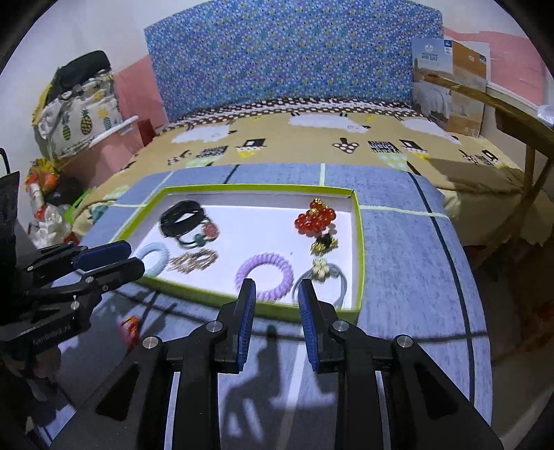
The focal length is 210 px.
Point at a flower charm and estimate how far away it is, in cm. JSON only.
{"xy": [320, 269], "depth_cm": 18.6}
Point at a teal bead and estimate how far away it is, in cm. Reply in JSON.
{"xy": [199, 238], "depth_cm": 23.3}
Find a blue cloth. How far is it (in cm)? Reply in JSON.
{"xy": [243, 64], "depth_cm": 98.0}
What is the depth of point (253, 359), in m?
0.14
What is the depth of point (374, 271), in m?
0.19
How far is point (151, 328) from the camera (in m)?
0.17
